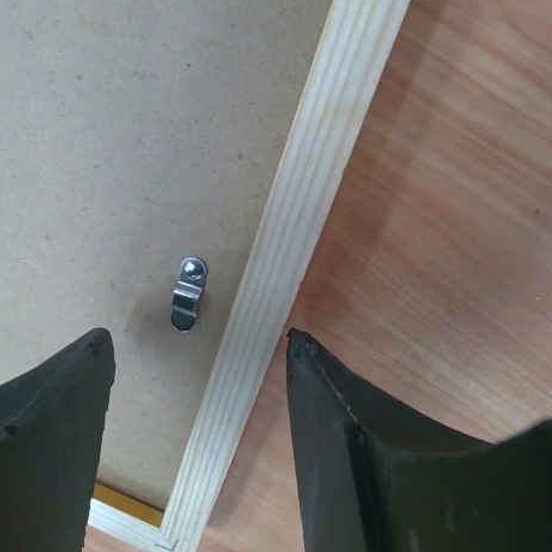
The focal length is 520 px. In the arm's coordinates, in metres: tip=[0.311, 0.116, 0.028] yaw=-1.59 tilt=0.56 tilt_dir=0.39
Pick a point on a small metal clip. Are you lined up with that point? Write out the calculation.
Small metal clip: at (188, 290)
Spot straight below the gripper: (204, 324)
Offset right in the image: about -0.004 m
Offset up in the image: about 0.012 m
Image right, in the arm's axes = (cos(yaw), sin(yaw)) = (cos(-1.59), sin(-1.59)) = (-0.019, -1.000)
Image up, in the arm's axes = (-sin(yaw), cos(yaw)) = (1.000, -0.019)
Move = offset right * image right + offset up * image up = -0.004 * (-0.019, -1.000) + 0.012 * (1.000, -0.019) = (0.012, 0.004) m
New position = tip + move = (0.311, 0.116) + (0.012, 0.004) = (0.323, 0.120) m
Distance to move = sqrt(0.012^2 + 0.004^2) = 0.013 m
Lined up (within 0.02 m)? 0.013 < 0.02, so yes
